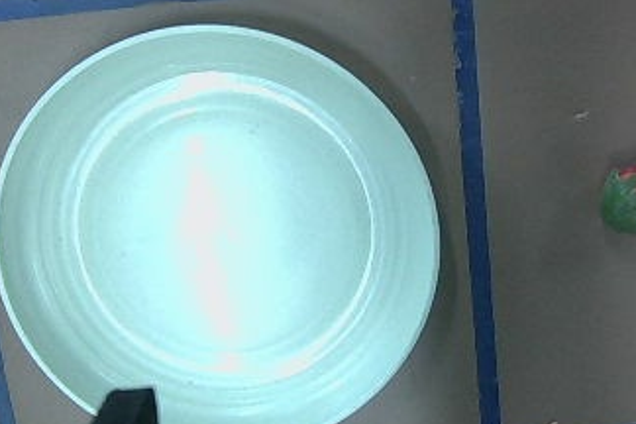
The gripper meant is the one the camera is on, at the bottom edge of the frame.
(1) Figure out whether the pale mint-green plate at (x=216, y=236) lies left or right of the hand.
Solution: left
(2) How much more must the gripper move forward for its fingers to be level with the pale mint-green plate at (x=216, y=236)? Answer in inches.
Solution: 10.3
